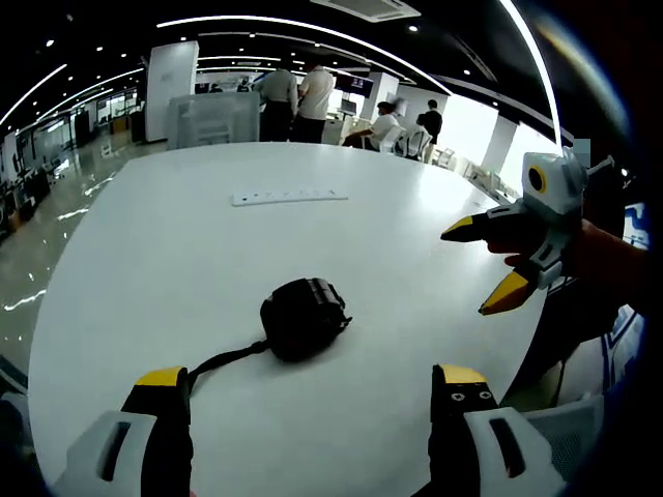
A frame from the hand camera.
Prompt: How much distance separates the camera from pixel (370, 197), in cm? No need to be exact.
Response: roughly 55 cm

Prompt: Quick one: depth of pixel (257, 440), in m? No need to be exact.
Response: roughly 0.15 m

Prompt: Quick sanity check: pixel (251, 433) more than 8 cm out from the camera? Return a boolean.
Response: true

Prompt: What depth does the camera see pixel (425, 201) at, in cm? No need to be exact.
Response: roughly 62 cm

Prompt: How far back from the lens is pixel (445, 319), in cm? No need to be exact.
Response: roughly 29 cm

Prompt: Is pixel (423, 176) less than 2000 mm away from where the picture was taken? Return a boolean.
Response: true

